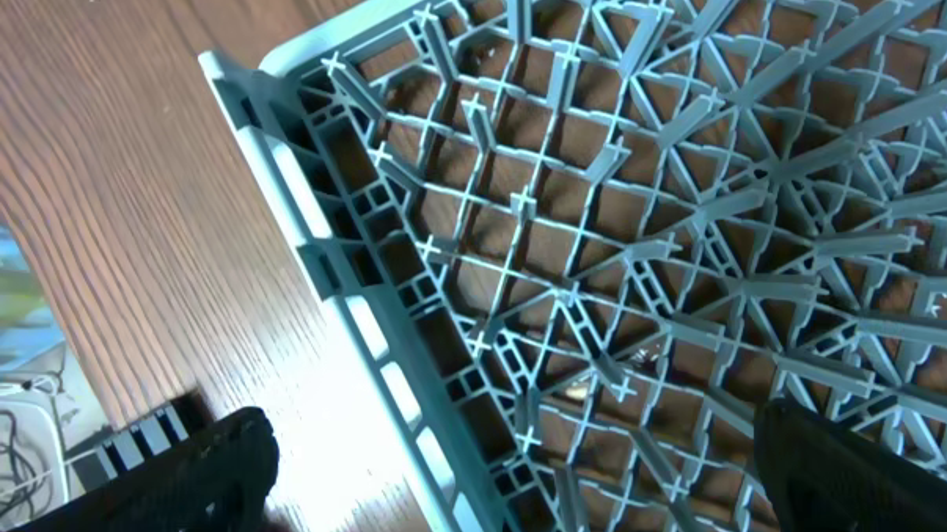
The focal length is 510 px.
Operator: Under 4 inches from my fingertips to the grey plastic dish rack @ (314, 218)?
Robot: no
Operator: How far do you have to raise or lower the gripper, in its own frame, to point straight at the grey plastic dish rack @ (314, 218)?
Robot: 1.2 inches down
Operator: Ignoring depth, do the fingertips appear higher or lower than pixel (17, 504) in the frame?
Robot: higher
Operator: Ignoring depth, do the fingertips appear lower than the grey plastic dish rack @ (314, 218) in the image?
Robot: yes
